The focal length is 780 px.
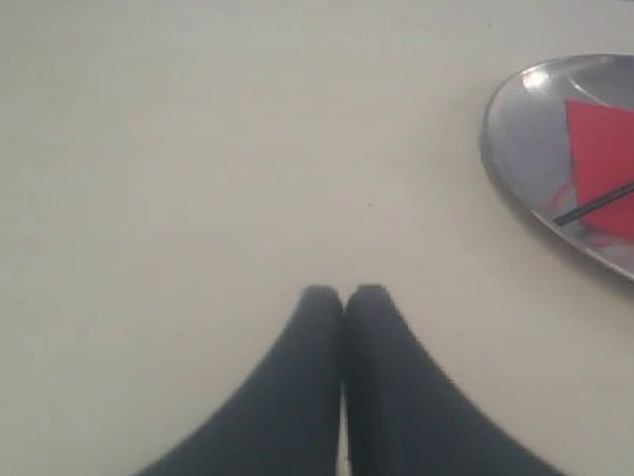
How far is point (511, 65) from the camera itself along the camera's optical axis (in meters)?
0.562

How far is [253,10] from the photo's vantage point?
588mm

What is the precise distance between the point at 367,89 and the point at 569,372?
0.242 m

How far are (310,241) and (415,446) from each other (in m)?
0.321

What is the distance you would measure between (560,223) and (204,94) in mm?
231

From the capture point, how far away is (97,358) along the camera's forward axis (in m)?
0.328

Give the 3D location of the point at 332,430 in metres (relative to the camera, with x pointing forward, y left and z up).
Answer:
(0.081, -0.002, -0.019)

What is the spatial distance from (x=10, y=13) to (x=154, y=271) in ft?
0.917

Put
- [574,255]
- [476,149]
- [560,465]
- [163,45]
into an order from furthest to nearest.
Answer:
[163,45], [476,149], [574,255], [560,465]

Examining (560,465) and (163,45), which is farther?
(163,45)

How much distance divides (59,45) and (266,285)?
0.257 m

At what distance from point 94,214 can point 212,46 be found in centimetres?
19.2

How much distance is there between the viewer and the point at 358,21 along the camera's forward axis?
0.593 meters

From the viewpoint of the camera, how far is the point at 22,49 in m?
0.505

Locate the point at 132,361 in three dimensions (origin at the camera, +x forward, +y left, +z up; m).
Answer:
(0.329, 0.075, -0.049)

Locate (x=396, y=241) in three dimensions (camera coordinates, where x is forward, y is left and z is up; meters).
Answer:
(0.400, -0.041, -0.002)

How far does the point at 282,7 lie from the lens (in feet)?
1.964

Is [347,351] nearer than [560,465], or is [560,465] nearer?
[347,351]

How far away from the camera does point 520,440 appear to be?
12.54 inches

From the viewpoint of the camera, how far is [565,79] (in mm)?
519

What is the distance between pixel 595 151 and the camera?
46.9cm

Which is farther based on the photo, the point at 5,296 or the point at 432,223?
the point at 432,223

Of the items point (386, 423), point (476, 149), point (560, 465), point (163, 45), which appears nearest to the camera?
point (386, 423)
